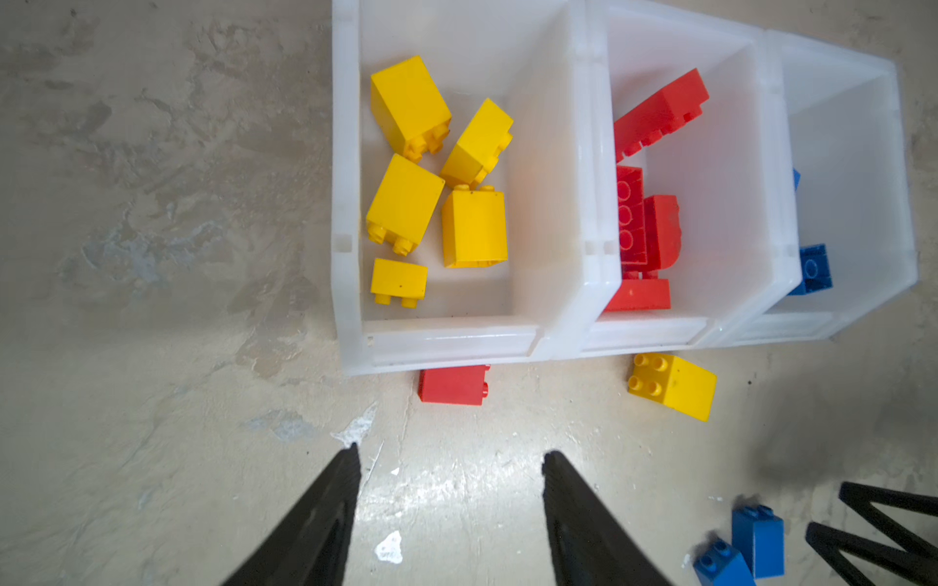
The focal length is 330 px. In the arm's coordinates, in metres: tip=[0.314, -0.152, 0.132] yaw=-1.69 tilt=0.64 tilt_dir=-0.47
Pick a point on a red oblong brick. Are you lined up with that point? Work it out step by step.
Red oblong brick: pixel (453, 387)
Where the gripper would land if it went straight down: (411, 396)
Gap right in the image: about 0.022 m
Gap up in the image: about 0.007 m
Image right, in the arm's axes = (cos(yaw), sin(yaw)) = (cos(-1.69), sin(-1.69)) = (-0.119, -0.993)
Image up, in the arm's axes = (-sin(yaw), cos(yaw)) = (0.993, -0.119)
Move = gap right * image right + gap up * image up = 0.022 * (-0.119, -0.993) + 0.007 * (0.993, -0.119) = (0.004, -0.023) m
Target = tip + move = (0.314, -0.152) + (0.004, -0.023) = (0.318, -0.175) m
Length of the move = sqrt(0.004^2 + (-0.023)^2) = 0.023 m
Lined up (within 0.02 m)? 0.023 >= 0.02, so no
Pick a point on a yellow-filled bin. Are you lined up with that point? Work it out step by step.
Yellow-filled bin: pixel (348, 152)
Where the gripper would land if it went straight down: (411, 396)
Gap right in the image: about -0.037 m
Gap up in the image: about 0.104 m
Image right, in the arm's axes = (cos(yaw), sin(yaw)) = (cos(-1.69), sin(-1.69)) = (-0.119, -0.993)
Image up, in the arm's axes = (-sin(yaw), cos(yaw)) = (0.993, -0.119)
Move = gap right * image right + gap up * image up = -0.037 * (-0.119, -0.993) + 0.104 * (0.993, -0.119) = (0.108, 0.024) m
Target = tip + move = (0.314, -0.152) + (0.108, 0.024) = (0.422, -0.128) m
Length of the move = sqrt(0.108^2 + 0.024^2) = 0.111 m
Lined up (within 0.02 m)? 0.111 >= 0.02, so no
